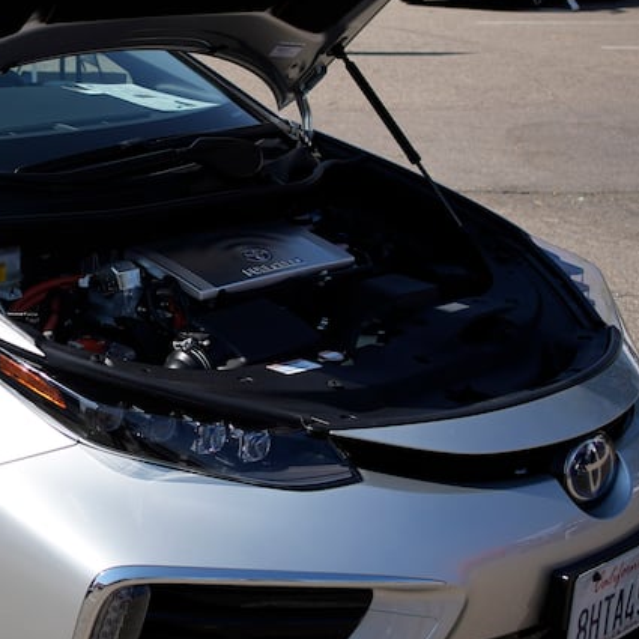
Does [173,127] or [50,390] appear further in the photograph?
[173,127]

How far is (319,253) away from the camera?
3.32 m

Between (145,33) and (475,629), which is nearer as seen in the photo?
(475,629)

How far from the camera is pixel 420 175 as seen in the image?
12.9ft

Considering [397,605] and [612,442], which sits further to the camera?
[612,442]

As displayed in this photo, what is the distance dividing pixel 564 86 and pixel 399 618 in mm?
10501

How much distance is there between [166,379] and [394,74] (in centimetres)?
1059

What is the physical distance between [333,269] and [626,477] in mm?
901

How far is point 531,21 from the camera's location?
17705mm

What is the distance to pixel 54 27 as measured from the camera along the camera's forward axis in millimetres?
3052

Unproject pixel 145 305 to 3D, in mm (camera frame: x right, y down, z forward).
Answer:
(-370, -29, 2975)

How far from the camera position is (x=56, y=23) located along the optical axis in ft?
9.98

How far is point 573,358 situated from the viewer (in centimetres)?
295

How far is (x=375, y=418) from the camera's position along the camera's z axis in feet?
8.04

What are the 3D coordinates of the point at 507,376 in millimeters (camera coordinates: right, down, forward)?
(365, 110, 2791)

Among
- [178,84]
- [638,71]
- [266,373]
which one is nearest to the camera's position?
[266,373]

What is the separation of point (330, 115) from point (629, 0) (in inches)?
476

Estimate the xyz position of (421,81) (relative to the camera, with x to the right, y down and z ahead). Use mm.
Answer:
(882, -2057, 12201)

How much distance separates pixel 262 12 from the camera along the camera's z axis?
3.60m

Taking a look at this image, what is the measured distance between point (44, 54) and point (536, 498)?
1514mm

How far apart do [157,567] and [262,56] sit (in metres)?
2.04

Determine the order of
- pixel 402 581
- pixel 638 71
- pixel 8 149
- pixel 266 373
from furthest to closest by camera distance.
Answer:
pixel 638 71 > pixel 8 149 > pixel 266 373 > pixel 402 581

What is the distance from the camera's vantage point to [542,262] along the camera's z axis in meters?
3.52
